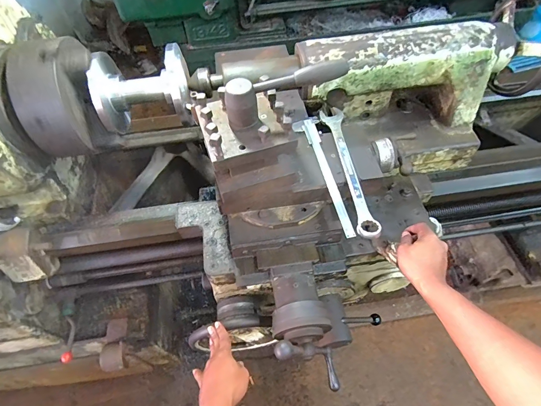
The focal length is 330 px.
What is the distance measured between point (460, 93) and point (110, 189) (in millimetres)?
1001

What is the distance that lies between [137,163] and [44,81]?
20.58 inches

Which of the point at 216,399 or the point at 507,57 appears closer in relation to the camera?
the point at 216,399

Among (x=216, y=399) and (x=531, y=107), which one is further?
(x=531, y=107)

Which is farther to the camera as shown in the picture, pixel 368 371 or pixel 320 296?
pixel 368 371

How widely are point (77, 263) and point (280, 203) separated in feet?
1.828

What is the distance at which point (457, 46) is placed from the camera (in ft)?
2.197

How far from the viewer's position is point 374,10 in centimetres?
232.3

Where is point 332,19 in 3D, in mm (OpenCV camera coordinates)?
(412, -1212, 2162)

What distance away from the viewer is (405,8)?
7.387 feet

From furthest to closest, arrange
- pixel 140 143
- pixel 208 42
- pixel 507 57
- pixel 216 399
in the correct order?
pixel 208 42 → pixel 140 143 → pixel 507 57 → pixel 216 399

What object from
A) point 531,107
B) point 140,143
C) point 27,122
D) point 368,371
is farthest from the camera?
point 368,371

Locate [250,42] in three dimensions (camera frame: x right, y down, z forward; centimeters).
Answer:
(-12.5, -100.9, 205.3)

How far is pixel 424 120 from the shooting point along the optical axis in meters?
0.807

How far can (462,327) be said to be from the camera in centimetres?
45.2

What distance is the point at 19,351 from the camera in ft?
3.192

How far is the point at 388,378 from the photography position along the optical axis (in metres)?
1.320

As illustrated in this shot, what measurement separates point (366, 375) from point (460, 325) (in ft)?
3.389

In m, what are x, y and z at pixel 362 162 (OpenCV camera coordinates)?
(0.181, -0.080, 0.641)

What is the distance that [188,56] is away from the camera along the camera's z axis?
6.806 feet

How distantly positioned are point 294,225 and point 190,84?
1.173ft

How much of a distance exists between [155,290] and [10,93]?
2.636ft

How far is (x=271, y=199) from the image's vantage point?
615mm
